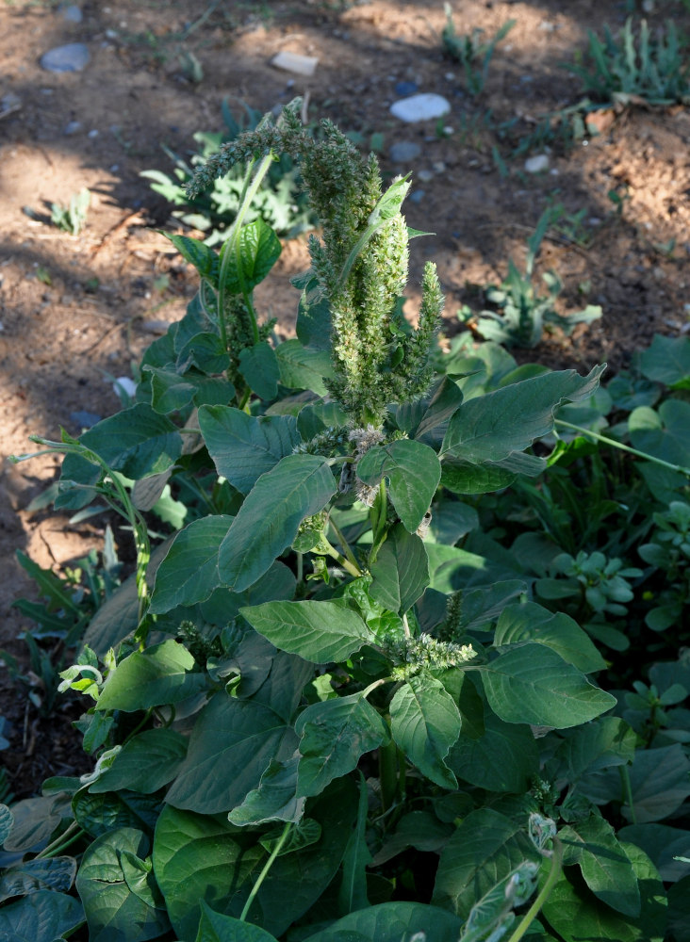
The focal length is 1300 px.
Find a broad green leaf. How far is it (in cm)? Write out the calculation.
Position in the image: (513, 415)
Endpoints: (441, 451), (603, 368)
Size in pixels = √((603 - 441)² + (451 - 368)²) = 182 px
Real size ≈ 8.2 cm
Depth = focal length × real size / size in pixels = 1300 × 8.2 / 182 = 58.6 cm
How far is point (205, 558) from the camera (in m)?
0.601
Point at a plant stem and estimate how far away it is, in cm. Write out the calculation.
Position in the image: (265, 870)
Endpoints: (239, 920), (290, 821)
Size in pixels = √((290 - 239)² + (920 - 821)²) = 111 px
Real size ≈ 5.0 cm
Depth = focal length × real size / size in pixels = 1300 × 5.0 / 111 = 58.6 cm
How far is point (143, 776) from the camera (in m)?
0.653
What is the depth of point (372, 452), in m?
0.554
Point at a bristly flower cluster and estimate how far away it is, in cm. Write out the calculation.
Position in the image: (352, 262)
Endpoints: (289, 106), (408, 397)
Size in pixels = √((408 - 289)² + (397 - 106)²) = 314 px
Real size ≈ 13.0 cm
Depth = focal length × real size / size in pixels = 1300 × 13.0 / 314 = 53.8 cm
